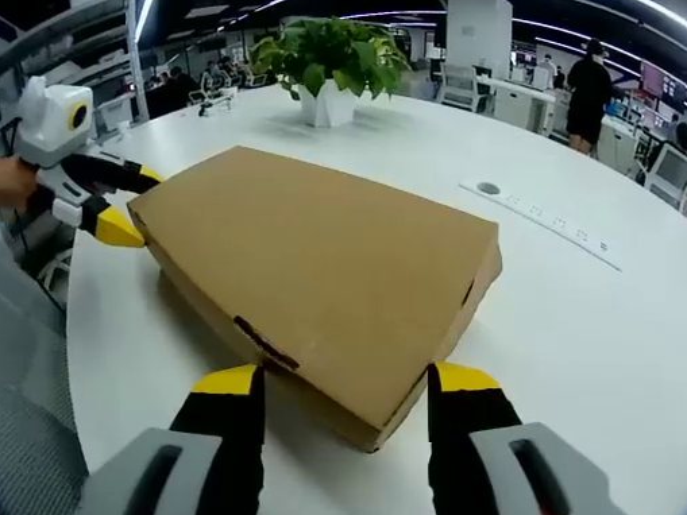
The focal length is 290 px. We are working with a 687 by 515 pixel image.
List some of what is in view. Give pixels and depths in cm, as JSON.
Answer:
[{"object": "potted plant", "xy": [325, 59], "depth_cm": 51.9}, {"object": "small round port", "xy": [487, 189], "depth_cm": 40.2}]

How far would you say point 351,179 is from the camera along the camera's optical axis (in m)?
0.22

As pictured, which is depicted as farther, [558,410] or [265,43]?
[265,43]

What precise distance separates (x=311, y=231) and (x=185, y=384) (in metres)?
0.16

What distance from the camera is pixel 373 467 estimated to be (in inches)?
5.56

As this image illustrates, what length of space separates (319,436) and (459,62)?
591.2cm

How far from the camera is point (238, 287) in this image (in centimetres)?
13.5

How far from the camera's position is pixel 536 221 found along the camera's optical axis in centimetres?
33.5

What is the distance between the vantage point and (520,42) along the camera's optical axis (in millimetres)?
3781

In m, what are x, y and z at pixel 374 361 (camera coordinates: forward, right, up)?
(0.104, 0.012, -0.040)

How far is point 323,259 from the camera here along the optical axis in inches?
5.88

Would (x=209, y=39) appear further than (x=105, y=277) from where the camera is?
Yes

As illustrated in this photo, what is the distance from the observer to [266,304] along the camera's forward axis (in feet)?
0.42

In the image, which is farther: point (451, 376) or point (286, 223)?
point (286, 223)

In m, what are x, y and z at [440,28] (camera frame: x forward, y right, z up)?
(4.070, 1.969, 4.549)

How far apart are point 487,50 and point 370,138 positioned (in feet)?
17.48

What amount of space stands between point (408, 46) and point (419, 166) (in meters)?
6.02

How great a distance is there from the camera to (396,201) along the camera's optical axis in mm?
190
